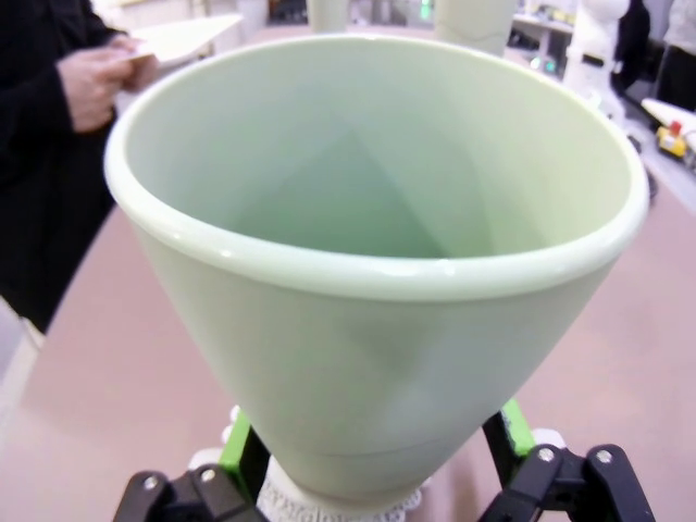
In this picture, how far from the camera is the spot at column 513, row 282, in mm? about 39 mm
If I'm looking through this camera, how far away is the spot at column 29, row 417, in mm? about 153 mm
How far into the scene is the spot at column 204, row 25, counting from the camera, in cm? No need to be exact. about 103 cm
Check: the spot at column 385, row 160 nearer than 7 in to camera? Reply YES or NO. YES
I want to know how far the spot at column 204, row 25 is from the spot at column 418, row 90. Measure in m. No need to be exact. about 1.27 m
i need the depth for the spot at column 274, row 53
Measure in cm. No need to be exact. about 9 cm
